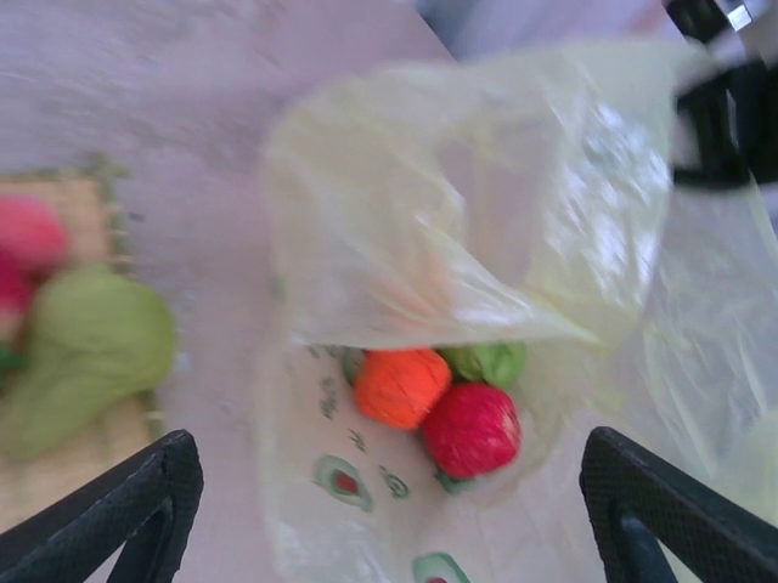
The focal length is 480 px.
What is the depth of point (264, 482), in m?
0.273
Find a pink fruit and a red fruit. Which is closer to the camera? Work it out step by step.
Pink fruit: pixel (33, 236), depth ≈ 23.2 cm
Red fruit: pixel (471, 431), depth ≈ 30.2 cm
Depths: 23.2 < 30.2
Closer: pink fruit
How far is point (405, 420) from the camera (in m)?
0.308
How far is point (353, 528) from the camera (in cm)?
28.4
